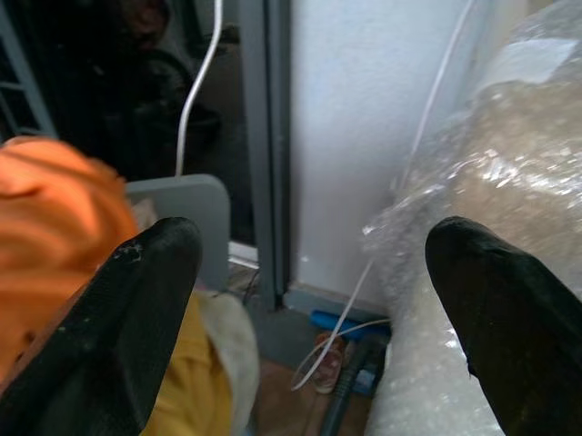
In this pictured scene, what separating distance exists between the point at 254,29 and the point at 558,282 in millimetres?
646

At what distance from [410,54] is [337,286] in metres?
0.566

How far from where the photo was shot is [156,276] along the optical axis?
73 millimetres

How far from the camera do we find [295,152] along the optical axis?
790mm

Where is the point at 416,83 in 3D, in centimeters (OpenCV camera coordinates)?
(20.1, -22.0, 60.6)

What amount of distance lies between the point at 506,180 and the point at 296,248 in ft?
2.548

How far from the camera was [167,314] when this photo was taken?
79 millimetres

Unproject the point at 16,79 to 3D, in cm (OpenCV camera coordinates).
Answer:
(-68.2, -33.9, 90.7)

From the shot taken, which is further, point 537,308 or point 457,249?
point 457,249

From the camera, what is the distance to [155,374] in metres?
0.073

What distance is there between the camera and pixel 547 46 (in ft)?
0.574

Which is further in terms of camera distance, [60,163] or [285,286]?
[285,286]

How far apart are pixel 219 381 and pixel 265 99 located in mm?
542

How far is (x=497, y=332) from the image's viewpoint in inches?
2.89

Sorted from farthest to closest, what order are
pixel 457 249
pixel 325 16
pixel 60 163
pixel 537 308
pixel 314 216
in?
1. pixel 314 216
2. pixel 325 16
3. pixel 60 163
4. pixel 457 249
5. pixel 537 308

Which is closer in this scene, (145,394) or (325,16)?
(145,394)

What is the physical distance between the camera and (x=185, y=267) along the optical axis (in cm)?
9.2

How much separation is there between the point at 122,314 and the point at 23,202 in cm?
19.9

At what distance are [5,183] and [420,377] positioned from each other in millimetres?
275

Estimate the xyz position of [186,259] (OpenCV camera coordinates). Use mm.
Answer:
(-27, 11, 93)

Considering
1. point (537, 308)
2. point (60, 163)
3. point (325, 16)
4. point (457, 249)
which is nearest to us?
point (537, 308)

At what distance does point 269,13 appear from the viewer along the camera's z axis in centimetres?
61.0

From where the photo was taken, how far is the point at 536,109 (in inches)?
6.23
